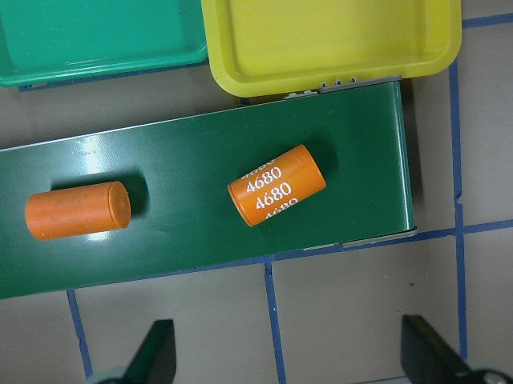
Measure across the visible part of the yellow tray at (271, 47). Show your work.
Actual span ≈ 26.2 cm
Edge pixels: (208, 48), (458, 48)
Span in pixels = 458 − 208 = 250 px
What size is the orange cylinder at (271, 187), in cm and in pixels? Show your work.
Actual span ≈ 8.2 cm
Edge pixels: (236, 207), (316, 164)
Span in pixels = √((316 − 236)² + (207 − 164)²) = 91 px
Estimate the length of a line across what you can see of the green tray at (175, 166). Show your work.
Actual span ≈ 14.9 cm
Edge pixels: (187, 118), (212, 264)
Span in pixels = √((212 − 187)² + (264 − 118)²) = 148 px
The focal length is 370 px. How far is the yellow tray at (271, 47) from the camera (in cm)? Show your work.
Depth = focal length × actual span / span in pixels = 370 × 26.2 / 250 = 38.8 cm
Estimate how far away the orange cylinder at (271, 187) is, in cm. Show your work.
Depth = focal length × actual span / span in pixels = 370 × 8.2 / 91 = 33.3 cm
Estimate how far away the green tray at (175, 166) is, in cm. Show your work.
Depth = focal length × actual span / span in pixels = 370 × 14.9 / 148 = 37.2 cm
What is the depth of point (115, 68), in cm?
39.1
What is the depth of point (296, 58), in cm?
41.7
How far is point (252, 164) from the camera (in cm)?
36.9
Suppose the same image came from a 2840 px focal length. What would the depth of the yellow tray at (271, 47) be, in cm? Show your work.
Depth = focal length × actual span / span in pixels = 2840 × 26.2 / 250 = 297.6 cm
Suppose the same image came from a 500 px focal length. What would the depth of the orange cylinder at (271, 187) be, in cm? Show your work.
Depth = focal length × actual span / span in pixels = 500 × 8.2 / 91 = 45.1 cm
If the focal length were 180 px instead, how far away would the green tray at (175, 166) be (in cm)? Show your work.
Depth = focal length × actual span / span in pixels = 180 × 14.9 / 148 = 18.1 cm
